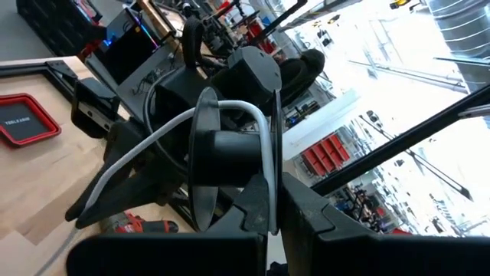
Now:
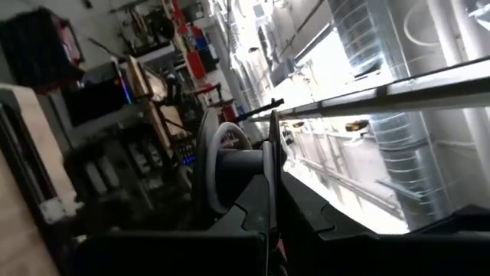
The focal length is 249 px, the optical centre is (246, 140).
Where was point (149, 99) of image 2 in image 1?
[173, 37]
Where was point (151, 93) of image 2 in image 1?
[174, 30]
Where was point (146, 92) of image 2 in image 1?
[168, 30]
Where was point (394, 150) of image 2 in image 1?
[454, 15]
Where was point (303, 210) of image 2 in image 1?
on the gripper
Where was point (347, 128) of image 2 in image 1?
[392, 5]
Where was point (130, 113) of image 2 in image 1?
[161, 56]
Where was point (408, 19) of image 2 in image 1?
out of view
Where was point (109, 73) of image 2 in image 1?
[128, 22]
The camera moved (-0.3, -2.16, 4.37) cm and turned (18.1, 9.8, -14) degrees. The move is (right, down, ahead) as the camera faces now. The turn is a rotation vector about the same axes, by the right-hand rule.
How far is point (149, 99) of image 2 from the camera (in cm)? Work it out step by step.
In image 1: (173, 37)
Lens distortion: small
With the camera's turn undone = (173, 37) rotated by (-18.1, -9.8, 14) degrees = (150, 98)
Shift in x = 150 - 149 = 1 px, too small to triangulate
Depth: about 211.1 cm
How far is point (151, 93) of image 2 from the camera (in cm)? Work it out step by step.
In image 1: (174, 30)
Lens distortion: small
With the camera's turn undone = (174, 30) rotated by (-18.1, -9.8, 14) degrees = (154, 93)
Shift in x = 154 - 151 = 3 px, too small to triangulate
Depth: about 220.5 cm
